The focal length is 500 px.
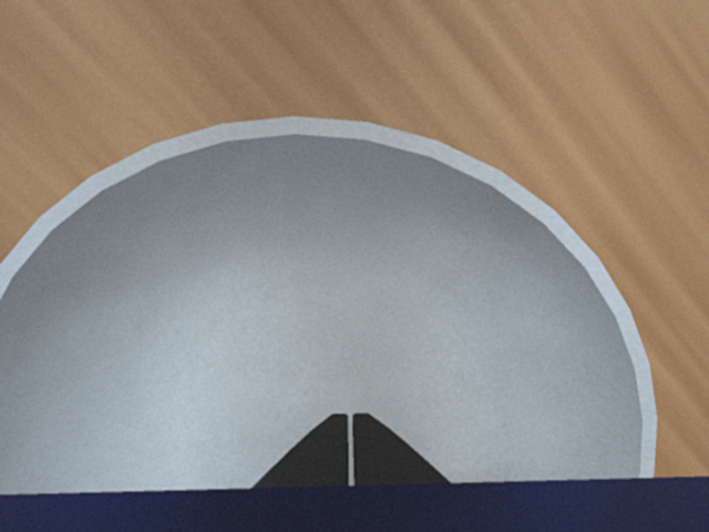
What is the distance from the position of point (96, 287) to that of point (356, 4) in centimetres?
8.5

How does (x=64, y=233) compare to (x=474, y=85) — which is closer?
(x=64, y=233)

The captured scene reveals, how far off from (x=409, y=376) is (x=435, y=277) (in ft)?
0.094

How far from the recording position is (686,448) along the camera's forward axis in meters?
0.141

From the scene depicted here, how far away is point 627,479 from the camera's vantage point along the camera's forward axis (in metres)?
0.061

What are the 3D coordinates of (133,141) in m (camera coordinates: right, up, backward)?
(-0.052, 0.030, -0.118)

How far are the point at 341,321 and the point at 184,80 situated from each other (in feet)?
0.224

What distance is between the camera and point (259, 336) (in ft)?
0.416

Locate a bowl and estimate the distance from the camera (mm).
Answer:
[310, 318], 126 mm

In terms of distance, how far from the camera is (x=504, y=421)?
0.423 feet

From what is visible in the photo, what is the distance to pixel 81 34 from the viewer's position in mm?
112

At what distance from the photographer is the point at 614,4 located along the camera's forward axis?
11.2 cm

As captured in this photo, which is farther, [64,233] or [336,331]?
[336,331]

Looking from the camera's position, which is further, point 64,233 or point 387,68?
point 387,68

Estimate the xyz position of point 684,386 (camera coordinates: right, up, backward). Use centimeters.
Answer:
(9.0, -3.3, -13.7)

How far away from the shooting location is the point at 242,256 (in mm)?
119

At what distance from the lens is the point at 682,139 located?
0.393 ft

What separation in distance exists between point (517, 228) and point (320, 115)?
53mm
